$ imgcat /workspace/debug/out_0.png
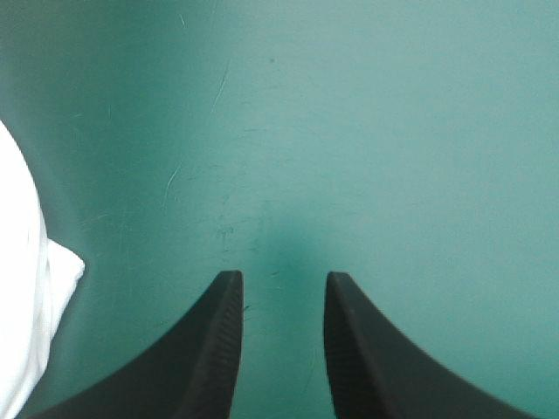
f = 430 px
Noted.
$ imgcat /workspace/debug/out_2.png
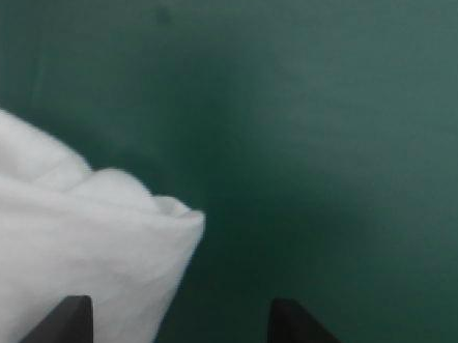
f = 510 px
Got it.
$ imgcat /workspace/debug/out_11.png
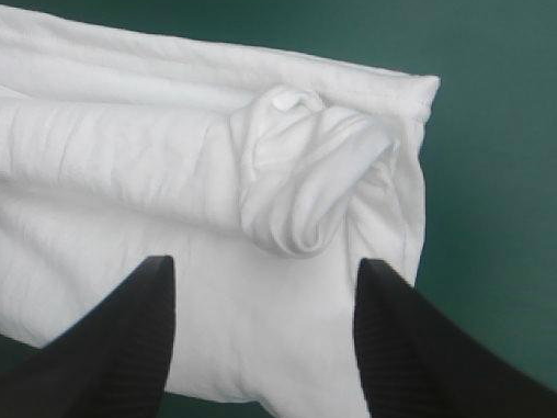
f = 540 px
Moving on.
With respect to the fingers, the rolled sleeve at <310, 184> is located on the right.
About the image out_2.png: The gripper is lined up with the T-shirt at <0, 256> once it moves 5.0 cm to the left and 0.8 cm up.
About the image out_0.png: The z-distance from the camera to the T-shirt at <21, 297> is 30.4 cm.
